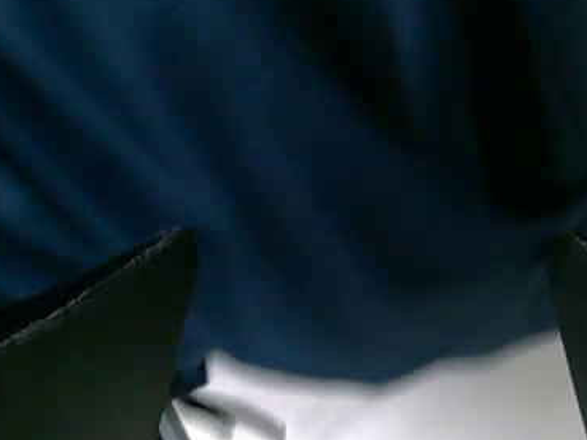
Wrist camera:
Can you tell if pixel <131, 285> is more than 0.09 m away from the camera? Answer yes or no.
yes
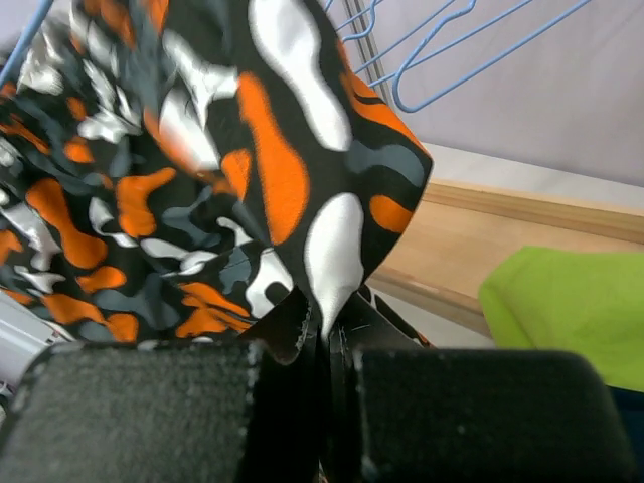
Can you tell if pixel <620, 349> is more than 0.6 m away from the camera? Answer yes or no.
no
